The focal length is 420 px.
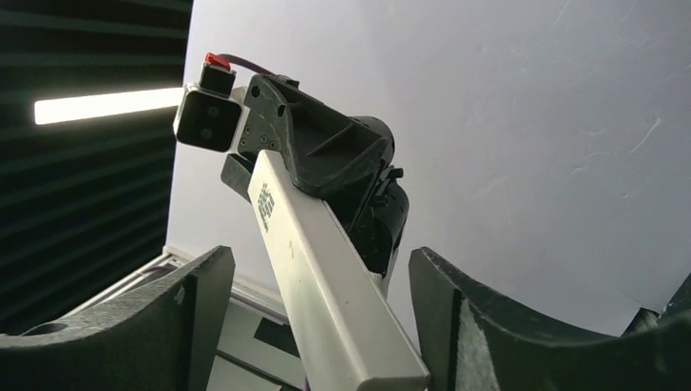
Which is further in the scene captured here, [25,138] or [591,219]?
[25,138]

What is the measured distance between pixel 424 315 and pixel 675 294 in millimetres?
735

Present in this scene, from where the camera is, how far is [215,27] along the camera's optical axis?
2.545 ft

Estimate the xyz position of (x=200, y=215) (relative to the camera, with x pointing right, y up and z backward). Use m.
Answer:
(-0.322, -0.044, -0.916)

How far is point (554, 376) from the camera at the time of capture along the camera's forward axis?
51 mm

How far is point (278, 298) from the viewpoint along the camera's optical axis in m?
0.90

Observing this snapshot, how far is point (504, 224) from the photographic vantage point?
71.9 centimetres

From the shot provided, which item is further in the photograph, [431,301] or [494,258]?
[494,258]

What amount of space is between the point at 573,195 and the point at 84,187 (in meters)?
2.45

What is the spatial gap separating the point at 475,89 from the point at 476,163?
0.12m

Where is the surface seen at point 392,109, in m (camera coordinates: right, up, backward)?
(0.081, 0.148, -0.719)

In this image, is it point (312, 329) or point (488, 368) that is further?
point (312, 329)

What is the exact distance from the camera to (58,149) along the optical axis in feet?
6.89

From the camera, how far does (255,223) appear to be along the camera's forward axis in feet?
2.88

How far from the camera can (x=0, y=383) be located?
0.05 meters

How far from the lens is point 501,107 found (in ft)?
2.18

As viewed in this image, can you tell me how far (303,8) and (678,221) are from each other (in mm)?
691

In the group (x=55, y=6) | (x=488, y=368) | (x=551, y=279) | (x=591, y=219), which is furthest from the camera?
(x=55, y=6)

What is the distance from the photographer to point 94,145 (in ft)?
7.52

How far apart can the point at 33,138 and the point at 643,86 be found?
2.37m

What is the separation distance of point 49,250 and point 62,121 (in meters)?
0.69

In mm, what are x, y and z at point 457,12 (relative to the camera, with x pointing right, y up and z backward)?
(173, 282, -644)

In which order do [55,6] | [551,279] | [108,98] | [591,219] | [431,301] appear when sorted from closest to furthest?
[431,301] < [591,219] < [551,279] < [55,6] < [108,98]
